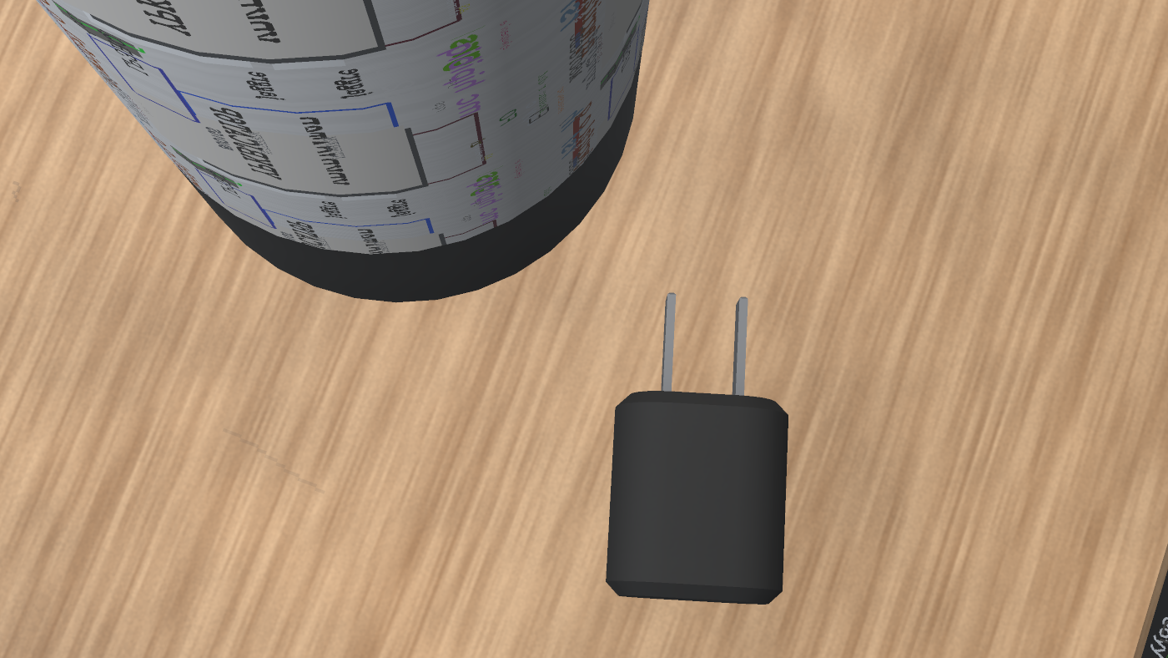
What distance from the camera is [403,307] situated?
302 millimetres

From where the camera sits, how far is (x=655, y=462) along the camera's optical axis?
0.904 feet

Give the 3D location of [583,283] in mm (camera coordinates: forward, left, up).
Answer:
(304, 0, 8)

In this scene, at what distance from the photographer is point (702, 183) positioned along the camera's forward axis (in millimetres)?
307

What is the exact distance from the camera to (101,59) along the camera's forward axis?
0.198 metres

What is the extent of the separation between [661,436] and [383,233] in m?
0.060

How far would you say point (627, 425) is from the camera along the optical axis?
28.0cm

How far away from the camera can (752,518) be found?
27.4 cm

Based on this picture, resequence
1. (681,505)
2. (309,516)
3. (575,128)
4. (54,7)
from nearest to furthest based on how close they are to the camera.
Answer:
(54,7)
(575,128)
(681,505)
(309,516)

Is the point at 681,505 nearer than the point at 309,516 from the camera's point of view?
Yes

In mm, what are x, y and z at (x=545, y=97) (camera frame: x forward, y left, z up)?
(216, 5, 31)

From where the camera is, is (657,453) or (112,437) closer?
(657,453)

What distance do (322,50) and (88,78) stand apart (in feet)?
0.505

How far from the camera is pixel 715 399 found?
0.278 m

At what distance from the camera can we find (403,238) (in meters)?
0.254

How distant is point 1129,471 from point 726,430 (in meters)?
0.079

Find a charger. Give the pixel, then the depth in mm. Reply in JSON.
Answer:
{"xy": [698, 488], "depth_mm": 274}
